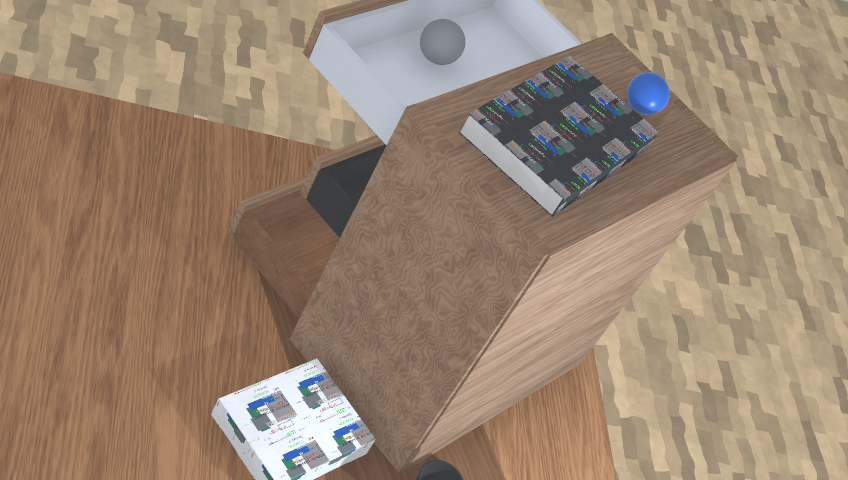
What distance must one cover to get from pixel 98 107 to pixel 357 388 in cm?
64.2

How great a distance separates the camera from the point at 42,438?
1.73 meters

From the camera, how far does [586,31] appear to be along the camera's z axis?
4425 millimetres

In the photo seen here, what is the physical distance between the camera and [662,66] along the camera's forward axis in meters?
4.46

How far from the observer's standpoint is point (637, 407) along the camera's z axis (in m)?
3.41

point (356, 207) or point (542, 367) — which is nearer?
point (356, 207)

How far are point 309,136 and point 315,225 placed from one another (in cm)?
150.8

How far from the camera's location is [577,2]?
451.7 cm

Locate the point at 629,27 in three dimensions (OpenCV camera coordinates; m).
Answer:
(0.689, -0.712, 4.536)

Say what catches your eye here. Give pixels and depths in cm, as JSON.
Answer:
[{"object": "box", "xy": [293, 425], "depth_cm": 183.7}, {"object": "book", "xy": [558, 134], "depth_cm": 167.2}]

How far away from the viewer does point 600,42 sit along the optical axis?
1.90 m

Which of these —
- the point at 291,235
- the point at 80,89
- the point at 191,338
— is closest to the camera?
the point at 191,338

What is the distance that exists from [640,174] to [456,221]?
0.853 feet

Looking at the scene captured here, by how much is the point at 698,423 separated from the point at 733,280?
581mm

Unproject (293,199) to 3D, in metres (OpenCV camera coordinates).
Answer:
(-0.199, -0.062, 2.068)

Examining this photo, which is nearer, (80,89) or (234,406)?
(234,406)

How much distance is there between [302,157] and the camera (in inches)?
88.36

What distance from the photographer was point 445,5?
1.92m
